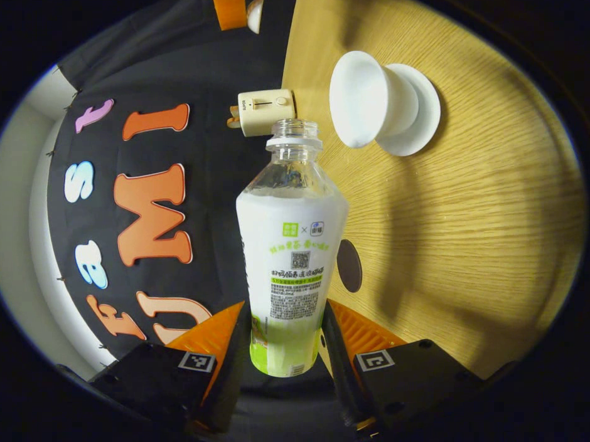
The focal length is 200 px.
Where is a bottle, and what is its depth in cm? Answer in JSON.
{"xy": [290, 254], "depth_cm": 8.5}
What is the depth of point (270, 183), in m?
0.088
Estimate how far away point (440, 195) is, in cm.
12.5
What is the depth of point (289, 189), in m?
0.084
